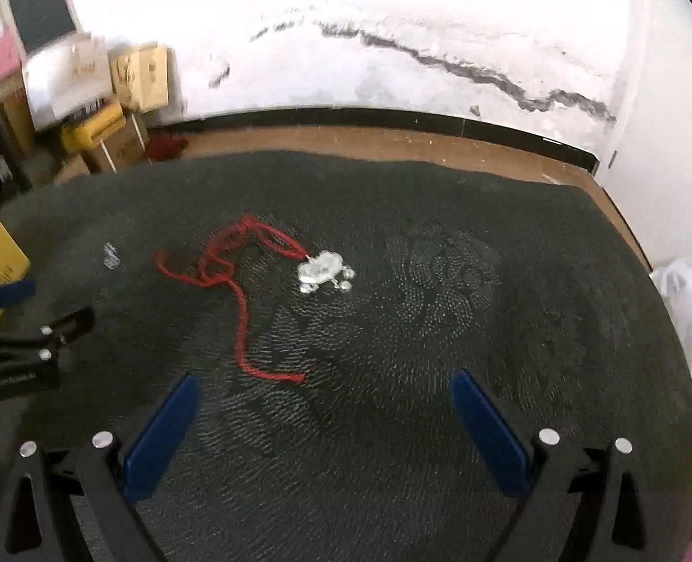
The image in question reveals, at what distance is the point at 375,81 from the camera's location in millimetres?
1171

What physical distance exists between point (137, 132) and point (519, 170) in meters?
1.814

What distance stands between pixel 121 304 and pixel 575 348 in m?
0.335

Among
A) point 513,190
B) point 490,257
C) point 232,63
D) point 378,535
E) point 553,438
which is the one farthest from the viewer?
point 232,63

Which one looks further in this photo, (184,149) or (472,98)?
(184,149)

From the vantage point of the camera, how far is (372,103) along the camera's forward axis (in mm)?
1258

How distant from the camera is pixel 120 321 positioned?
0.181 metres

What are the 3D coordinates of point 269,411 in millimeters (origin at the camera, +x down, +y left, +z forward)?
(69, 40, 148)

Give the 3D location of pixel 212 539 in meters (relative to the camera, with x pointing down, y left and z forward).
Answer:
(0.129, 0.064, 0.101)

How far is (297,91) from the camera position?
123.6cm

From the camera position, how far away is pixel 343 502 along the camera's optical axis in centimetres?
11.9

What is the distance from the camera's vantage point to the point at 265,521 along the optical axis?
4.37 inches

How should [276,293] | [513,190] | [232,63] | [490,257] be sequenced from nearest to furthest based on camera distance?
[276,293], [490,257], [513,190], [232,63]

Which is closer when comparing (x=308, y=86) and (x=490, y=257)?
(x=490, y=257)

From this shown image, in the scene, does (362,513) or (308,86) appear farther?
(308,86)

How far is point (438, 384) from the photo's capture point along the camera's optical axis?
15.8cm

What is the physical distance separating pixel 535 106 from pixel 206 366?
1634 millimetres

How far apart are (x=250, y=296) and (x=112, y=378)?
115 mm

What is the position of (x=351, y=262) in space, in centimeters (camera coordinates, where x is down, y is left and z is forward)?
(-1.3, -0.4, 21.2)

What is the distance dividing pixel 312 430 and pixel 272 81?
150.2 centimetres

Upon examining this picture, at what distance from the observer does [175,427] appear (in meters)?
0.082

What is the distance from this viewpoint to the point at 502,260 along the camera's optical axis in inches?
8.43

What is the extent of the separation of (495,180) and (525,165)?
3.962ft
